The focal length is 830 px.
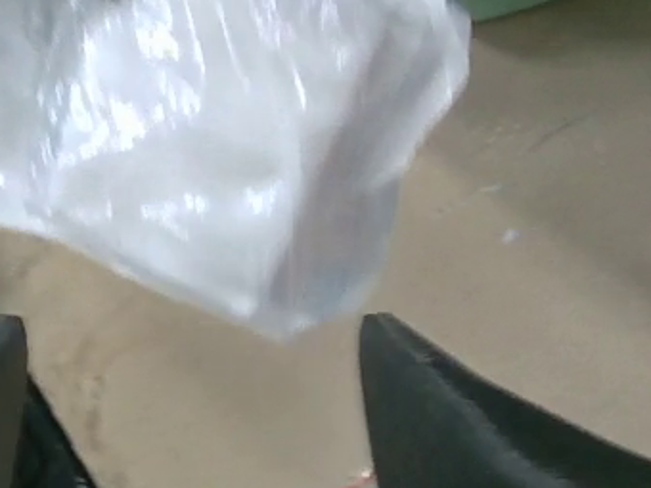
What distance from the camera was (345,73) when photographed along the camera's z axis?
159 millimetres

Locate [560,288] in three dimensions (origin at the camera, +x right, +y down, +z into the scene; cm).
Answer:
(8.5, 1.6, 32.4)

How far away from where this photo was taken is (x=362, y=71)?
15.8 centimetres

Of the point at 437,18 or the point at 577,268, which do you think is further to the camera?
the point at 577,268

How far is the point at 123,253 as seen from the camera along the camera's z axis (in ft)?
0.619

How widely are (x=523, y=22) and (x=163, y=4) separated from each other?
0.729 feet

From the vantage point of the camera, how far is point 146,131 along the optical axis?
17.7cm

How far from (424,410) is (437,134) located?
255 millimetres

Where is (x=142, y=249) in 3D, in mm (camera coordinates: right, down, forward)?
(-42, 1, 186)

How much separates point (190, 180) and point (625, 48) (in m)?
0.216

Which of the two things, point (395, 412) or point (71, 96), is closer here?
point (395, 412)

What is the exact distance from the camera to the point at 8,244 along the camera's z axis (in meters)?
0.519

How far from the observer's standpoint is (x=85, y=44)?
178mm

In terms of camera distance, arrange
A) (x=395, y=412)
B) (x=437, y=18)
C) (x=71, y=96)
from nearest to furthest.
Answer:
(x=395, y=412), (x=437, y=18), (x=71, y=96)

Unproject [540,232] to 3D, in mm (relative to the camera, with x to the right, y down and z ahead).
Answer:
(80, -4, 332)

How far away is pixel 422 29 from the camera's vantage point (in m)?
0.161

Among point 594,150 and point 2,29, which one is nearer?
point 2,29

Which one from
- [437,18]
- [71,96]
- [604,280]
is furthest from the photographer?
[604,280]

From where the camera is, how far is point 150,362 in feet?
1.406

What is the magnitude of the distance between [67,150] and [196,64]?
0.129 ft

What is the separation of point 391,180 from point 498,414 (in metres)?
0.087

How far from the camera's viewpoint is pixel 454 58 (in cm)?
16.5

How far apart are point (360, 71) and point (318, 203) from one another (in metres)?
0.029
